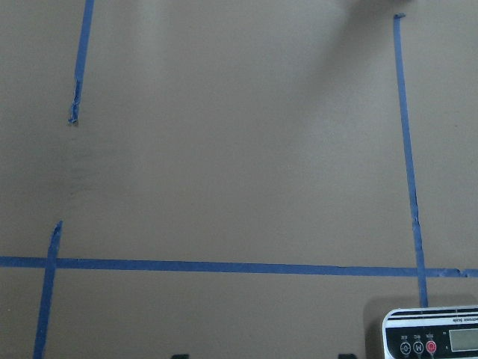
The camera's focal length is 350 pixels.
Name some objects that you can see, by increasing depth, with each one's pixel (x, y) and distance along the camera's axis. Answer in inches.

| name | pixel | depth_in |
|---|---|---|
| blue tape strip | [14, 262] | 13.5 |
| blue tape strip | [51, 262] | 13.6 |
| white digital scale | [448, 332] | 14.6 |
| blue tape strip | [84, 35] | 16.0 |

